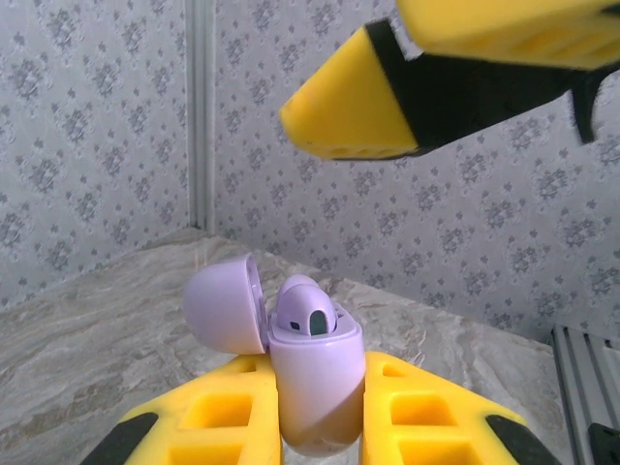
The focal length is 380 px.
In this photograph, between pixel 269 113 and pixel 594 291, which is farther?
pixel 269 113

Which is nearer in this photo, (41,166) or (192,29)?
(41,166)

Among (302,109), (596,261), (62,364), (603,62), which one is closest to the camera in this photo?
(603,62)

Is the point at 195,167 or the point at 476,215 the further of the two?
the point at 195,167

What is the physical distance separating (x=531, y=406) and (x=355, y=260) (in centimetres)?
38.2

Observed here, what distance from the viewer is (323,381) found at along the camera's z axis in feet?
0.238

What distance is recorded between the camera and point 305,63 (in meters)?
0.659

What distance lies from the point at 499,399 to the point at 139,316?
1.609 ft

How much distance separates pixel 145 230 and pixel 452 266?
58.7 centimetres

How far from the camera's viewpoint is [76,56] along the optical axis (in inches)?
21.31

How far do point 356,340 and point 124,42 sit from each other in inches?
27.38

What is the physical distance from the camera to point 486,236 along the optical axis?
0.634 m

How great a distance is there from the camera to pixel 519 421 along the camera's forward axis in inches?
2.35

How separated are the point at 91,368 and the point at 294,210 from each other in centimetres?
45.2

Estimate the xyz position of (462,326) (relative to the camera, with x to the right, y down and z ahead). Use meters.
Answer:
(0.233, 0.148, 0.597)

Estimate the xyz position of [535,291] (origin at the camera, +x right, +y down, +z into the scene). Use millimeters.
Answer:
(367, 97, 628)

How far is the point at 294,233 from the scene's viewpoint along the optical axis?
797 millimetres

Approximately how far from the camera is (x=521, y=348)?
562 mm

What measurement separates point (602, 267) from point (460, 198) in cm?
23.3

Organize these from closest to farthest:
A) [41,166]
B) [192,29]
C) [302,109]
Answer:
[302,109] < [41,166] < [192,29]

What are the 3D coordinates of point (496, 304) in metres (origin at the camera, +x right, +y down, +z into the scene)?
(0.319, 0.126, 0.663)

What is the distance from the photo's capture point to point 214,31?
720 mm

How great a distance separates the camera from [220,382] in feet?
0.234
